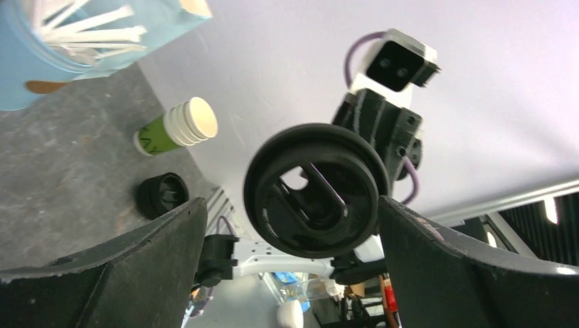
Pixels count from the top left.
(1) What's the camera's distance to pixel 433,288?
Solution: 8.8 centimeters
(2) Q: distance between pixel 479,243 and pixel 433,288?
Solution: 1.9 centimeters
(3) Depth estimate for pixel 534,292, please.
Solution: 5.2 centimeters
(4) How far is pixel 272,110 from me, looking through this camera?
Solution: 76.5 centimeters
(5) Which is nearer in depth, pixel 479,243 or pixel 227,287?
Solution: pixel 479,243
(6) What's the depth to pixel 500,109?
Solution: 68.1 centimeters
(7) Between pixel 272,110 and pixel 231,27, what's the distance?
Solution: 21.8 centimeters
